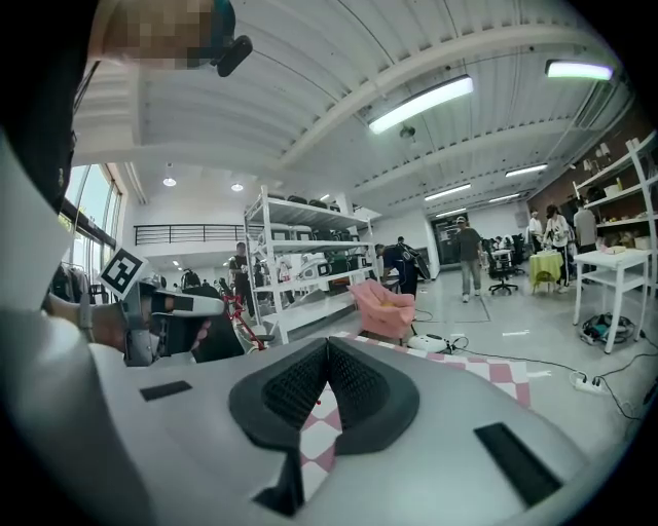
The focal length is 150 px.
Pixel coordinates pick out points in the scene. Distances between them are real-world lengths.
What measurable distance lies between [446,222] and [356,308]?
14.935 ft

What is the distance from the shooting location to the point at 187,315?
15.8 centimetres

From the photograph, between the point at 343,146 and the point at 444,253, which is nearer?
the point at 343,146

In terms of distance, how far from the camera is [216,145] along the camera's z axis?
5.066ft

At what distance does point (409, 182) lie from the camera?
137.20 inches

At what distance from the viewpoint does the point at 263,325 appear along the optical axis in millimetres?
1657

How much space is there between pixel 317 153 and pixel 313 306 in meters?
2.353

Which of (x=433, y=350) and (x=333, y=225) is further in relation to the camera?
(x=333, y=225)

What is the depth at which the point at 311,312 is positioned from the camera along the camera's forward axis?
172.8 centimetres

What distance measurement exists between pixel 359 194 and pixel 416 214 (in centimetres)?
254.4

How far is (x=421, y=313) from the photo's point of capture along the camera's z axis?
2567 mm

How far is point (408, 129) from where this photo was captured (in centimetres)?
136.2

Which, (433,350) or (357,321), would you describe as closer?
(433,350)

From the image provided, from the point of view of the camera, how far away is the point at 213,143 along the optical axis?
4.844 feet

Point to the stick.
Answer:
[238,314]

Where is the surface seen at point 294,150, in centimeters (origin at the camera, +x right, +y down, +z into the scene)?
(-48.7, -157.2, 190.0)

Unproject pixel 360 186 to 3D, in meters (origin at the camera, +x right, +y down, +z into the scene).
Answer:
(0.762, -1.827, 3.526)

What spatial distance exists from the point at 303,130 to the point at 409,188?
339.4 cm
